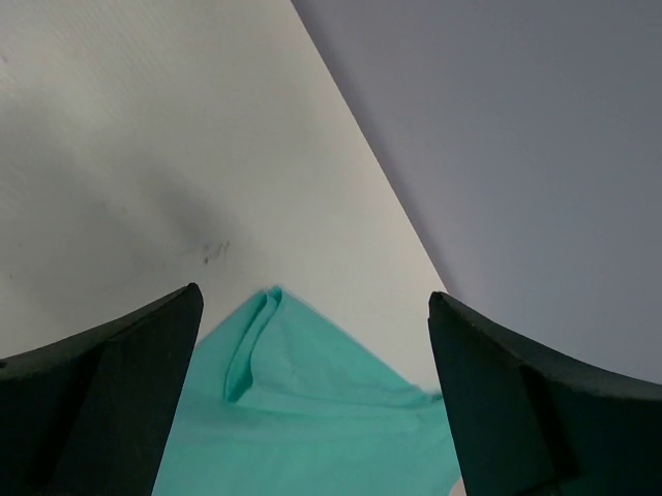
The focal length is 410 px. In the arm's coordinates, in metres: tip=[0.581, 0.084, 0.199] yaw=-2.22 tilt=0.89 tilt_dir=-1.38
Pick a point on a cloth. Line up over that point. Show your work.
Cloth: pixel (288, 410)
Going straight down, the gripper lands at: (158, 222)
Error right in the image ~ 0.101 m
Error up in the image ~ -0.198 m
Image right, in the arm's axes = (cos(yaw), sin(yaw)) = (cos(-2.22), sin(-2.22)) = (-0.605, -0.797)
Image up, in the arm's axes = (-sin(yaw), cos(yaw)) = (0.797, -0.605)
Move = error right * image right + error up * image up = 0.101 * (-0.605, -0.797) + (-0.198) * (0.797, -0.605) = (-0.219, 0.039) m
Target = tip + move = (0.581, 0.084) + (-0.219, 0.039) = (0.362, 0.123) m
Distance to move = sqrt((-0.219)**2 + 0.039**2) = 0.222 m
Already lined up (within 0.02 m)? 0.222 >= 0.02, so no
